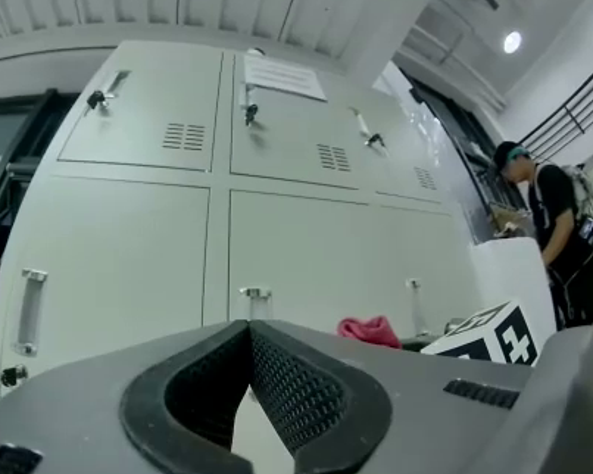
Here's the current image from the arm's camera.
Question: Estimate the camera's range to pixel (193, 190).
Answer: Close to 29.3 centimeters.

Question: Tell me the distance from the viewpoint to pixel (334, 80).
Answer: 59.5 centimeters, roughly.

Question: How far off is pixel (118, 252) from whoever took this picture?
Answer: Around 22.0 centimeters.

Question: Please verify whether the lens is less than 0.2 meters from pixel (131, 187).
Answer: No.

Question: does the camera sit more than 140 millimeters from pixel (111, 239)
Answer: Yes.

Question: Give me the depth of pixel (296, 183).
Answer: About 37.4 centimeters.

